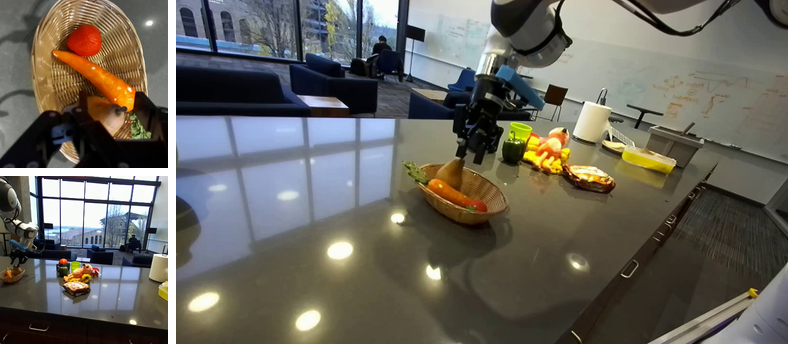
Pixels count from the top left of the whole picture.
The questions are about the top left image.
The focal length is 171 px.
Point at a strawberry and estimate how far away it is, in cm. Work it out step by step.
Location: (84, 40)
Edges: (67, 40), (101, 40)
Size in the image = 101 - 67 = 34 px
Physical size: about 4.6 cm
Depth = focal length * physical size / size in the image = 171 * 4.6 / 34 = 23.1 cm
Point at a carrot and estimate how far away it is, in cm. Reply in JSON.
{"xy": [98, 77], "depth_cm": 24.0}
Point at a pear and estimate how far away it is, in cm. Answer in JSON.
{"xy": [107, 113], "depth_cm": 17.8}
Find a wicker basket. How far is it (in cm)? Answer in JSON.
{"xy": [42, 79], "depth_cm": 21.7}
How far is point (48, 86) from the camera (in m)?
0.242
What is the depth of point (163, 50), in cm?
33.9
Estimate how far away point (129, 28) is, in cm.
24.0
